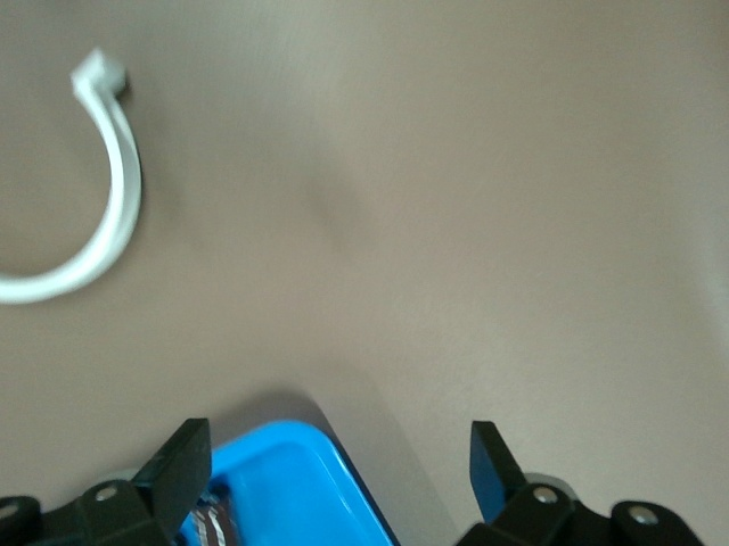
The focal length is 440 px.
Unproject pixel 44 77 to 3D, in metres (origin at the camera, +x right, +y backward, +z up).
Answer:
(-0.217, -0.294, 0.134)

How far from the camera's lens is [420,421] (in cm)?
33.4

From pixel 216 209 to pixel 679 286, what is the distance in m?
0.343

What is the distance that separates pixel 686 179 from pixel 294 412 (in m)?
0.333

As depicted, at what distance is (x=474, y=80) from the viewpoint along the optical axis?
30.2 centimetres

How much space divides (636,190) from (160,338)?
0.361 metres

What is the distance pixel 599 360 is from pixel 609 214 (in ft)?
0.358

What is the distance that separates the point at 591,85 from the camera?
1.000 ft

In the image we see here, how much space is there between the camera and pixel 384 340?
0.325 m

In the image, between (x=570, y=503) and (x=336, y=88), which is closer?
(x=570, y=503)

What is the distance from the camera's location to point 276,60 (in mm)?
296

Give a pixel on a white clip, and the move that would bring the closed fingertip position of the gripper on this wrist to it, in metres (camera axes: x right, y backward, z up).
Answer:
[125,192], offset (-0.147, -0.120, 0.118)

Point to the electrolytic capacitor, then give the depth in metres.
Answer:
[211,529], 0.312 metres

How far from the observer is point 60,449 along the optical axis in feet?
1.081

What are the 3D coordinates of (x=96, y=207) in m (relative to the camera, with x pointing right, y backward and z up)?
(-0.190, -0.306, 0.049)

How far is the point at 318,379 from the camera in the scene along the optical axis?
328mm

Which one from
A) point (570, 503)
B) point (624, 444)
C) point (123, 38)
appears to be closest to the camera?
point (570, 503)

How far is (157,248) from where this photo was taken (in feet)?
1.020

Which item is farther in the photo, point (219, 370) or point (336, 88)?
point (219, 370)
